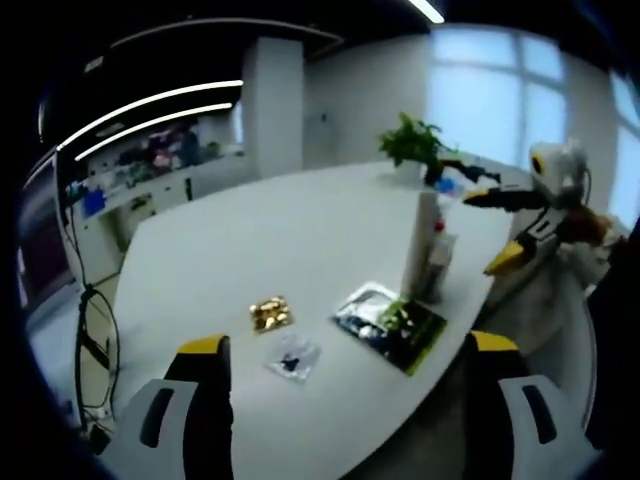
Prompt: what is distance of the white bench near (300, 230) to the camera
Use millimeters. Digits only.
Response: 569

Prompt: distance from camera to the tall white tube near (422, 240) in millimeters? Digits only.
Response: 285

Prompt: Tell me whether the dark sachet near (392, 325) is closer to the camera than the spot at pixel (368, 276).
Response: Yes.

